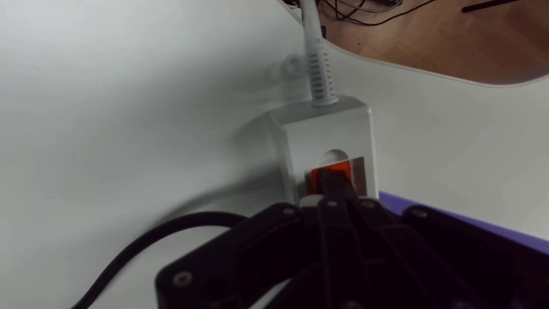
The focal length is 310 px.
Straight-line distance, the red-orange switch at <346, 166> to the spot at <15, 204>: 19 cm.
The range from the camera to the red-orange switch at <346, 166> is 17 cm.
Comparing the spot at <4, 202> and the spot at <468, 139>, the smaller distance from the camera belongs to the spot at <4, 202>.
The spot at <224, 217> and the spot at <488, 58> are 123 cm apart.
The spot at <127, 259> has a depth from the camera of 19 cm.
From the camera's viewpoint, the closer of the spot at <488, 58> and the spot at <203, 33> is the spot at <203, 33>.
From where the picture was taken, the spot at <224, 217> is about 20 cm away.
